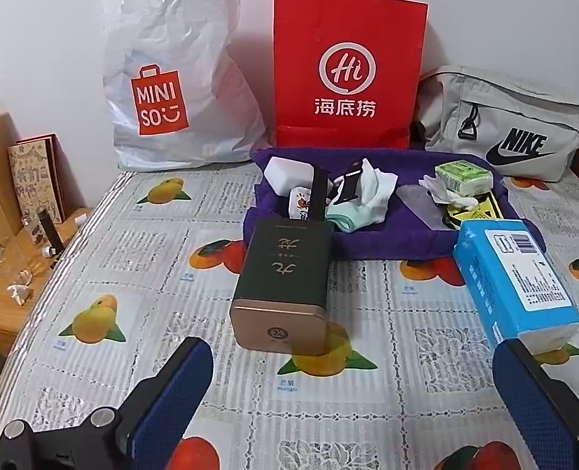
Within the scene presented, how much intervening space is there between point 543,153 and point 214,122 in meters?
0.561

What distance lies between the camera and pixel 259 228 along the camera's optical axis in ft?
1.174

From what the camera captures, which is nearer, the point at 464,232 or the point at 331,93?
the point at 464,232

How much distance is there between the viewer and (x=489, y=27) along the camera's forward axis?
1.715 feet

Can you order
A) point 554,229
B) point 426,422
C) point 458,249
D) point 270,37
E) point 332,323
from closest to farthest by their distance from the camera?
point 426,422
point 332,323
point 458,249
point 554,229
point 270,37

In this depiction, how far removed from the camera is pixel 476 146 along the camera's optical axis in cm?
53.2

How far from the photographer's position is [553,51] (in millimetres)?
523

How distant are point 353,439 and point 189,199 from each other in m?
0.384

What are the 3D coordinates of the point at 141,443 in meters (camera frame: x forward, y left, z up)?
(0.068, 0.036, -0.047)

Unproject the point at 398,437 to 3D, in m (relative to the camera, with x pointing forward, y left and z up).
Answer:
(0.248, -0.083, -0.165)

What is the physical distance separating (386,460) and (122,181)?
54.7 centimetres

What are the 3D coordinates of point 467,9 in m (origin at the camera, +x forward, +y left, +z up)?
(0.509, -0.308, 0.427)

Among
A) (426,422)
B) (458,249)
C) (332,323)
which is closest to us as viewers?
(426,422)

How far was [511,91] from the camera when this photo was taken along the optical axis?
48.9cm

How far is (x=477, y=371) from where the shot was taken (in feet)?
0.934

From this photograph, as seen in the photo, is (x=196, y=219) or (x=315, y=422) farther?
(x=196, y=219)

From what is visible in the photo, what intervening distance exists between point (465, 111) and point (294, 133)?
0.960 feet

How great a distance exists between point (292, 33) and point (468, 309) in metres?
0.445

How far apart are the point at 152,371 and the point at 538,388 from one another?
312 mm

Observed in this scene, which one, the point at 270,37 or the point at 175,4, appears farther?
the point at 270,37

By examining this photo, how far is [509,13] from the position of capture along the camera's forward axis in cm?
49.5

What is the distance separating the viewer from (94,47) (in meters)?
0.583

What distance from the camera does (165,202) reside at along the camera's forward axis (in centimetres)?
50.3
